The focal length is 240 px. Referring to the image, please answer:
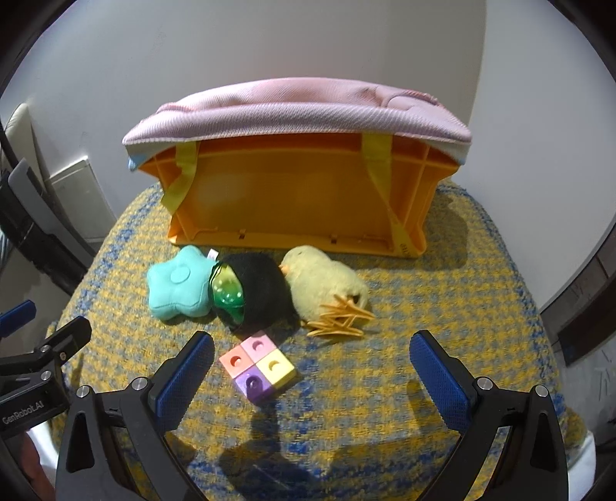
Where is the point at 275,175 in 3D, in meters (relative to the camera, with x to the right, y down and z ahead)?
(-0.028, -0.071, 0.181)

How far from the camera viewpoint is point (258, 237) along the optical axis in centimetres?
23.9

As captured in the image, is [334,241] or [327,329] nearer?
[327,329]

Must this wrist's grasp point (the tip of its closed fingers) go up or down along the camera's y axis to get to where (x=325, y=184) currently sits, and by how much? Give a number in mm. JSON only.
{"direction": "up", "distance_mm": 101}

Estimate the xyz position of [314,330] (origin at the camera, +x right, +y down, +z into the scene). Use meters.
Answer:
(0.003, 0.048, 0.168)

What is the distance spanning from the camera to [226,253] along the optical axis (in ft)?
0.767

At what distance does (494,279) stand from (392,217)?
15.1 cm

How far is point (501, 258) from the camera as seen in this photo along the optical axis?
0.228 m

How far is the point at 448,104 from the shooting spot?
0.313 meters

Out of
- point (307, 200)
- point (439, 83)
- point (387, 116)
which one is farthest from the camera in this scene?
point (439, 83)

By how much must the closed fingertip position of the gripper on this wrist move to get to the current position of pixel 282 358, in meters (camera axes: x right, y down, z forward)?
(-0.020, 0.028, 0.024)

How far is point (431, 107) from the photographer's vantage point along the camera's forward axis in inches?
6.37

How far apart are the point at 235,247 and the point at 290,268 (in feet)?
0.274

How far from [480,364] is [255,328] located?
192mm

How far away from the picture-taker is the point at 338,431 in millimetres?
134

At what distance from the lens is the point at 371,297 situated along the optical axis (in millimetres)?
204

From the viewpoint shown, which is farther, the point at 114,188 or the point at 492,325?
the point at 114,188

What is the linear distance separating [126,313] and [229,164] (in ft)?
0.587

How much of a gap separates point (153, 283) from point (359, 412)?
0.663 feet

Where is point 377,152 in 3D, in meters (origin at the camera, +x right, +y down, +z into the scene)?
(0.045, -0.075, 0.143)

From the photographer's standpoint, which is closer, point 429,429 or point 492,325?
point 429,429

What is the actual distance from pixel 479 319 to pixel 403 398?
0.110 meters

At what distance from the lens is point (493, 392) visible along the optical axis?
54 millimetres

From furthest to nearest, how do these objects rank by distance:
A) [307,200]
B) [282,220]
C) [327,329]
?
[282,220]
[307,200]
[327,329]

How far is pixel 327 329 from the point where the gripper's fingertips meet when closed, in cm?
3.8

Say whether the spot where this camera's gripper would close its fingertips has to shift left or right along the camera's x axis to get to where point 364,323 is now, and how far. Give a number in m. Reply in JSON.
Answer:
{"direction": "right", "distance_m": 0.043}

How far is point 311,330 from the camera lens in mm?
181
